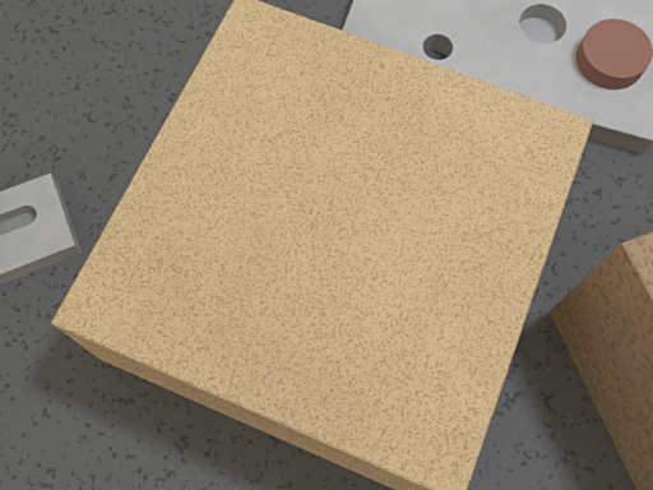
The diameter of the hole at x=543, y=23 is 25mm.
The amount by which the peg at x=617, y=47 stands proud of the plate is 11mm.
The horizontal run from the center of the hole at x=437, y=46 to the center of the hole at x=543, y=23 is 57mm.
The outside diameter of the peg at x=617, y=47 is 34mm.
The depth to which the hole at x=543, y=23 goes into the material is 12mm.
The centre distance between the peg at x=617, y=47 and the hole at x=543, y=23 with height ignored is 39mm.
